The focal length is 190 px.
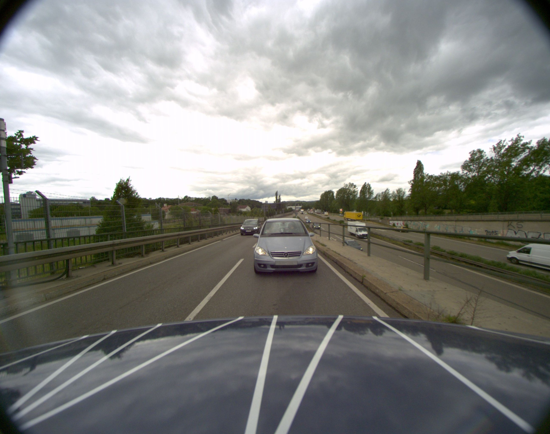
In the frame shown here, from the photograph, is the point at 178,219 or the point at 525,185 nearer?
the point at 178,219

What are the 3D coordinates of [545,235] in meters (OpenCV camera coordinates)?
(34.70, 2.12, 24.91)

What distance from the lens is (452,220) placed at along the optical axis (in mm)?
38374

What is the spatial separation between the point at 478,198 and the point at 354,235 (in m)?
41.4

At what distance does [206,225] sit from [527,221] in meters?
41.9

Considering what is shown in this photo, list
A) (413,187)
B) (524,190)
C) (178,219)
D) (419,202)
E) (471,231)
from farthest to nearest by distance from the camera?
(413,187)
(419,202)
(524,190)
(471,231)
(178,219)

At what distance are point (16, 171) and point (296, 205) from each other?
218ft

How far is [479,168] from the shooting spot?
44813mm

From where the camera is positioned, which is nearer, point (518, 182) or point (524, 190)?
point (524, 190)

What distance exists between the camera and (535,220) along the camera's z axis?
2583 cm

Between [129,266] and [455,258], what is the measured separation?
97.3ft

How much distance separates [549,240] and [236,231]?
39583 mm

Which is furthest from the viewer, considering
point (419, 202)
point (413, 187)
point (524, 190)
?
point (413, 187)

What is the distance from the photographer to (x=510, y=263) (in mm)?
20985

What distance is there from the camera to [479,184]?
4415 centimetres

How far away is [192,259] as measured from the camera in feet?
27.9

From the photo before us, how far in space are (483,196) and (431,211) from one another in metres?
18.1

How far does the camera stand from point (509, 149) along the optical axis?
129ft

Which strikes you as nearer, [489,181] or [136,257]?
[136,257]

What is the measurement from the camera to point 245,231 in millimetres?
18754

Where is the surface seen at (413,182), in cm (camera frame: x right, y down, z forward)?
(4208, -1113, 5939)

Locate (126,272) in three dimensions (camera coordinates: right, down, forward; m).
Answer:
(-4.64, 1.65, 6.00)

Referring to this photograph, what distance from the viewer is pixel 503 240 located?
97.6 ft
